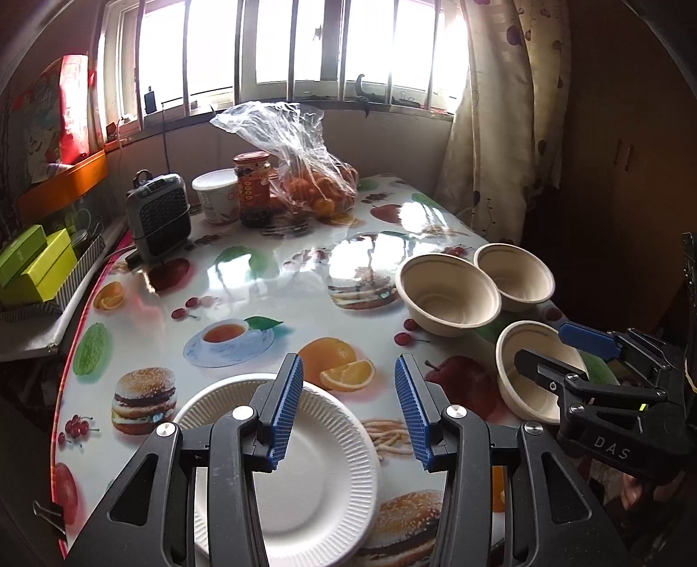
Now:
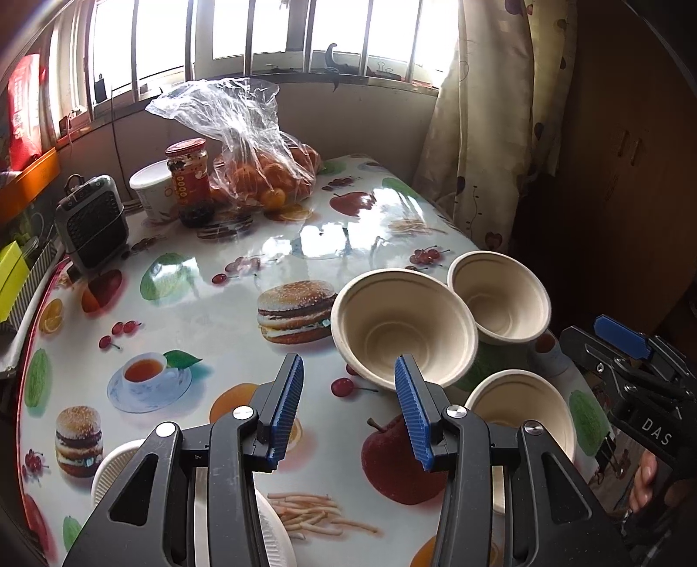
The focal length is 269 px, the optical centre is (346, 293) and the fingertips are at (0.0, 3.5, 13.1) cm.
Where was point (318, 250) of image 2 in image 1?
[366, 246]
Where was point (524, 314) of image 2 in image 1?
[533, 289]
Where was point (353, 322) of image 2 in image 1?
[407, 291]
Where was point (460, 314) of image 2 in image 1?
[486, 283]
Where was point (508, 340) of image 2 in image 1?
[522, 300]
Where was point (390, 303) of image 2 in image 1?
[432, 280]
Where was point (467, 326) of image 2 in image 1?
[492, 292]
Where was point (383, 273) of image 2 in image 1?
[425, 256]
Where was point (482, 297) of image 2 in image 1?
[500, 280]
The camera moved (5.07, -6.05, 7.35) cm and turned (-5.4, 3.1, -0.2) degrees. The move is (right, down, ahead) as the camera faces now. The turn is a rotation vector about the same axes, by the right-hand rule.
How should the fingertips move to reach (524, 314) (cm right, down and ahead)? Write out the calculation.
In image 1: (533, 289)
Lens distortion: too large to triangulate
Estimated depth: about 27.1 cm
Right of the camera: about 21.3 cm
Down from the camera: about 2.5 cm
Offset = (right, down, depth) - fingertips = (21.3, 2.5, 27.1) - (0.0, 3.5, 13.1) = (21.3, -1.0, 14.0) cm
Would closing now pinch that exact spot? no
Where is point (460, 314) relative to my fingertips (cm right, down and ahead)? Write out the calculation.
In image 1: (486, 283)
Lens distortion: large, but it has little effect on this depth
With the camera's turn undone = (486, 283) rotated by (5.4, -3.1, 0.2) degrees = (469, 258)
Disparity in y = 258 - 314 = -56 px
Pixels from centre = 258 - 293 = -35 px
Depth = (focal length * move down - pixels from centre * move ahead) / disparity = (269 * (-6.05) - (-35) * 7.35) / (-56) = (-1627.45 - (-257.25)) / (-56) = -1370.2 / (-56) = 24.5 cm
Right of the camera: about 11.1 cm
Down from the camera: about 2.1 cm
Offset = (right, down, depth) - fingertips = (11.1, 2.1, 24.5) - (0.0, 3.5, 13.1) = (11.1, -1.4, 11.4) cm
Would closing now pinch that exact spot? no
